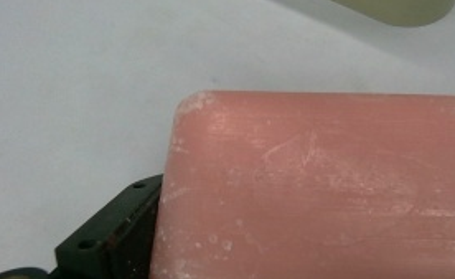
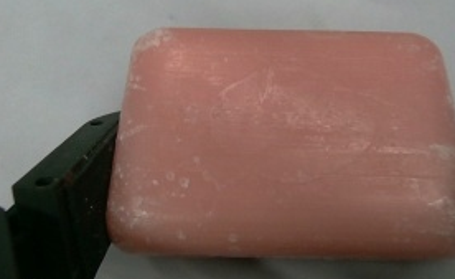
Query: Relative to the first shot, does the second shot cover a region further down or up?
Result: Down.
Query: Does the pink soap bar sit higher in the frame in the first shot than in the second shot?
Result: No.
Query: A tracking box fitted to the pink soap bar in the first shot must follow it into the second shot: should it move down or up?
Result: Up.
